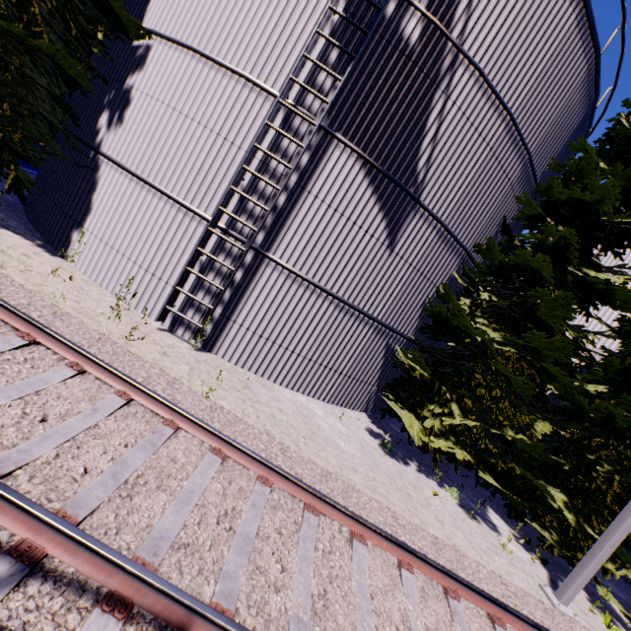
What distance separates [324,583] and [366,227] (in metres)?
6.77

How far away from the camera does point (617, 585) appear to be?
29.2 feet

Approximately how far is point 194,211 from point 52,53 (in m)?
4.04

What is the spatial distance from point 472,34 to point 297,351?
8.39 metres

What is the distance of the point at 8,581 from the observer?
7.09 feet

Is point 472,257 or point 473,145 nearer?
point 473,145

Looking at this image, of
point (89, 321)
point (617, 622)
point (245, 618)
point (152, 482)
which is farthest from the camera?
point (617, 622)

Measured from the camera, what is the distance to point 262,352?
26.4 ft

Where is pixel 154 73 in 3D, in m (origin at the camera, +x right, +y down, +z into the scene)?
(-3.83, -5.74, 7.49)

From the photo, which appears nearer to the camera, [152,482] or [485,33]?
[152,482]

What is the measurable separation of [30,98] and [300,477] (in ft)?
34.8

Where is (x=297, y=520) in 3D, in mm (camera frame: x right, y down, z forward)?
(-243, 2731, 4211)

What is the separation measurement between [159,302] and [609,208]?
11400 millimetres

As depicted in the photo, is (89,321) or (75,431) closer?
(75,431)

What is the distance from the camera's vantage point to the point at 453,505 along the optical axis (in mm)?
7645

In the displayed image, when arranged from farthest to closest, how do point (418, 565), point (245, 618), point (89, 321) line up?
point (89, 321), point (418, 565), point (245, 618)

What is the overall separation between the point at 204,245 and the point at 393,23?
6.33 m

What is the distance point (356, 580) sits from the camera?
12.6ft

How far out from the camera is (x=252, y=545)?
11.4 feet

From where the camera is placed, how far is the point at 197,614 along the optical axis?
246 centimetres

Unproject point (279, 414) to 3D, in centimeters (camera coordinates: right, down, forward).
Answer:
(-79, 217, 692)

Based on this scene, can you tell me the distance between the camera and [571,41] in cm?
799

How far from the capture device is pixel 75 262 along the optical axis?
26.1ft
